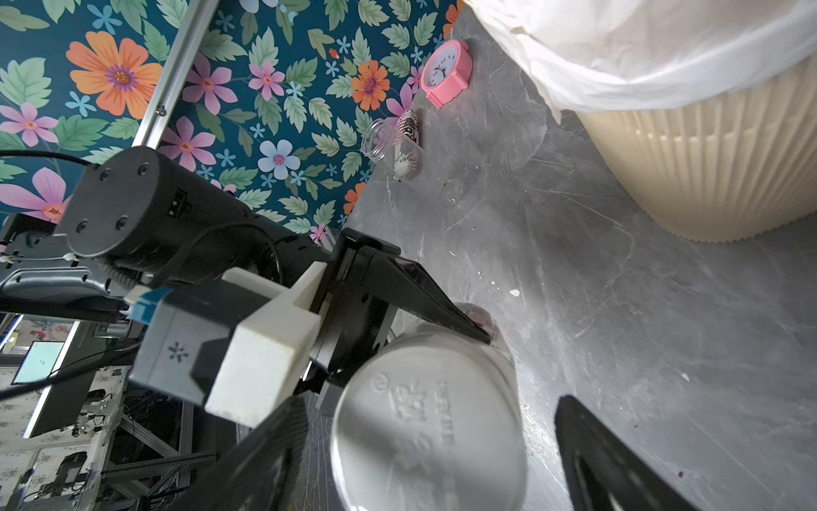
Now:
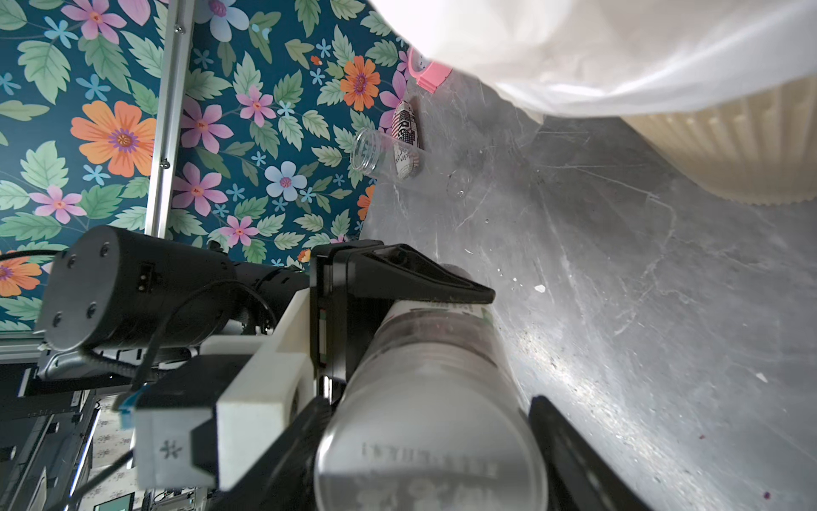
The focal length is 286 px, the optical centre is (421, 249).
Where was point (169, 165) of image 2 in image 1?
[165, 113]
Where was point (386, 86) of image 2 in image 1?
[393, 94]
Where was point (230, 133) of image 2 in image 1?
[234, 99]
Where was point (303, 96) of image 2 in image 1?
[314, 82]
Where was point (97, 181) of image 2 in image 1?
[80, 111]
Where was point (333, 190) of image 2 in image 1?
[324, 179]
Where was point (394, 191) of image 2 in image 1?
[386, 190]
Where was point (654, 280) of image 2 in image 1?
[612, 293]
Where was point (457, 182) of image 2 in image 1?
[450, 191]
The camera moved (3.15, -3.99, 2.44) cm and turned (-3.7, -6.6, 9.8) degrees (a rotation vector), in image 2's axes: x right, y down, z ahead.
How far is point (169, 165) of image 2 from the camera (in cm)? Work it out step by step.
Same point in image 1: (165, 113)
Lens distortion: small, but non-square pixels can throw off triangulation
Depth by eye ≈ 51.5 cm
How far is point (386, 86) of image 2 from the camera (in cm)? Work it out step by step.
Same point in image 1: (393, 94)
Lens distortion: small, but non-square pixels can throw off triangulation
Depth by eye ≈ 67.9 cm
